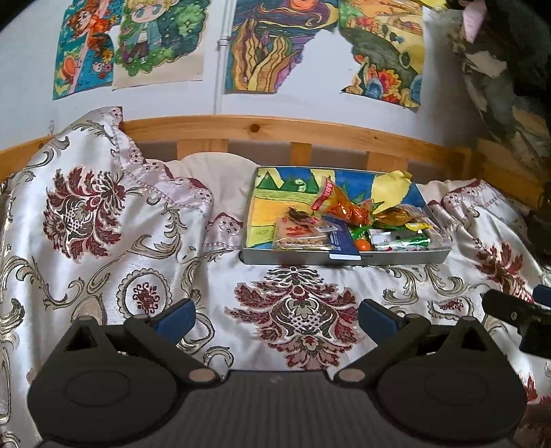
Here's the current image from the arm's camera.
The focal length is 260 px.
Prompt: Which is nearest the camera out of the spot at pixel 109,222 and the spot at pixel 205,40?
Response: the spot at pixel 109,222

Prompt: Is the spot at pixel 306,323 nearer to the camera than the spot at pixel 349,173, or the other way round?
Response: the spot at pixel 306,323

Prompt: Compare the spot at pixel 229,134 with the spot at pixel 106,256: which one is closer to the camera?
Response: the spot at pixel 106,256

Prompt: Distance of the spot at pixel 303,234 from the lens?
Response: 36.6 cm

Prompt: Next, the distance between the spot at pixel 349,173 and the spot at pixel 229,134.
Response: 27.6 cm

